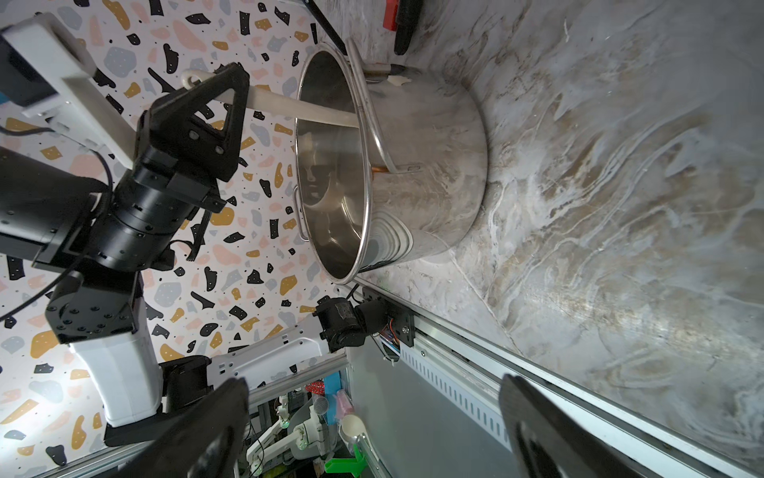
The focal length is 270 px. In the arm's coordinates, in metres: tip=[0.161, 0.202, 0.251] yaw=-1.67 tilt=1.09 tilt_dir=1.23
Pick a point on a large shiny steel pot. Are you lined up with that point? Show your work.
Large shiny steel pot: at (391, 178)
Where the gripper would land if it went straight down: (655, 270)
Offset right in the picture ≈ -0.147 m
Offset up in the picture ≈ 0.061 m
Picture right, in the arm's axes = (cos(yaw), sin(yaw)) = (cos(-1.67), sin(-1.67)) = (-0.099, -0.995)
Picture up, in the arm's axes = (-sin(yaw), cos(yaw)) = (0.995, -0.099)
Move = offset right · picture right + offset up · picture up = -0.147 · (-0.099, -0.995) + 0.061 · (0.995, -0.099) = (0.075, 0.140) m
Target = tip + move = (0.161, 0.202) + (0.075, 0.140) = (0.236, 0.342) m
Length of the move = √(0.075² + 0.140²) = 0.159 m
Lined up (within 0.02 m)? 0.159 ≥ 0.02, so no
